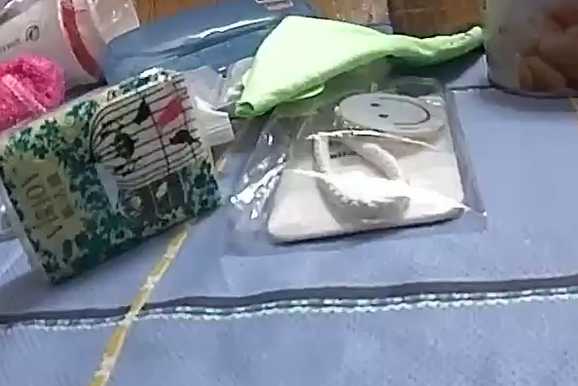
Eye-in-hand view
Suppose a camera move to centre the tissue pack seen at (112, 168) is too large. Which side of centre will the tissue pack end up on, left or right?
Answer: right
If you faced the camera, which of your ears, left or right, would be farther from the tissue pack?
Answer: left
